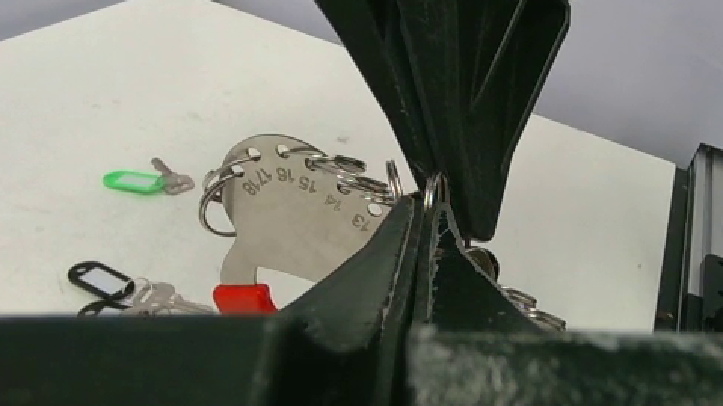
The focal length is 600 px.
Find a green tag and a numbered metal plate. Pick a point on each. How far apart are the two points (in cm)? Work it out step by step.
Green tag: pixel (135, 183), depth ~ 47.4 cm
Numbered metal plate: pixel (299, 225), depth ~ 17.3 cm
Offset in the image plane ~ 20.7 cm
Depth offset = 47.4 - 17.3 = 30.1 cm
Straight-line distance = sqrt(offset in the image plane**2 + depth offset**2) = sqrt(20.7**2 + 30.1**2) = 36.5 cm
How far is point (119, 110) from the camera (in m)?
0.557
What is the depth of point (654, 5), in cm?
63.8
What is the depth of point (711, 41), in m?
0.633
